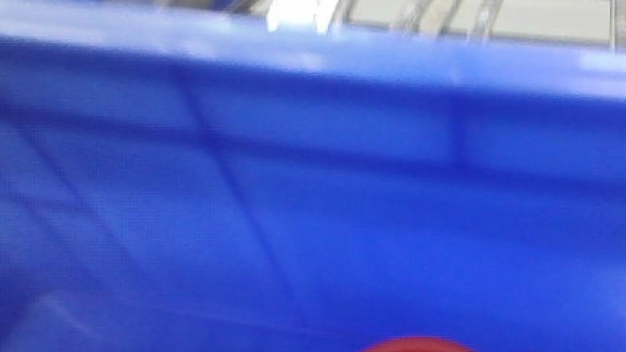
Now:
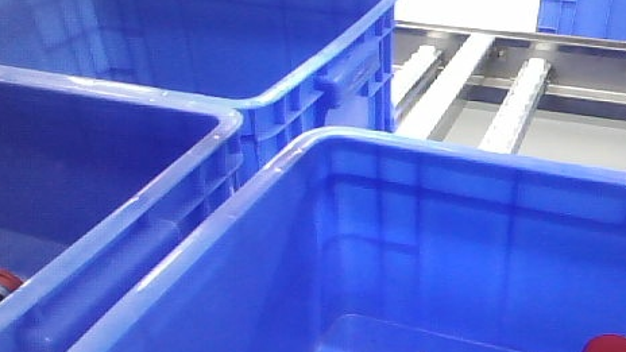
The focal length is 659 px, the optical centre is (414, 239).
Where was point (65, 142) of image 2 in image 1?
out of view
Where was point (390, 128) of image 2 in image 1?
out of view
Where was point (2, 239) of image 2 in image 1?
out of view
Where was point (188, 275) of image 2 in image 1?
out of view
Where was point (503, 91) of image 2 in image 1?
out of view
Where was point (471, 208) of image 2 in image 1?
[127, 139]
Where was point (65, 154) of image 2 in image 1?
out of view
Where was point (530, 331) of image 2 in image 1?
[347, 312]
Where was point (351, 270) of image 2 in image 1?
[4, 238]
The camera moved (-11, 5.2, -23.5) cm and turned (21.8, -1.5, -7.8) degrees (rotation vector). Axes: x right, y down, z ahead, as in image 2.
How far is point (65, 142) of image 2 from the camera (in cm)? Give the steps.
Same point in image 1: out of view, so can't triangulate
Depth by eye ≈ 50.6 cm
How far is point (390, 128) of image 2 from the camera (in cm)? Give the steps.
Same point in image 1: out of view, so can't triangulate
Depth by eye ≈ 73.8 cm
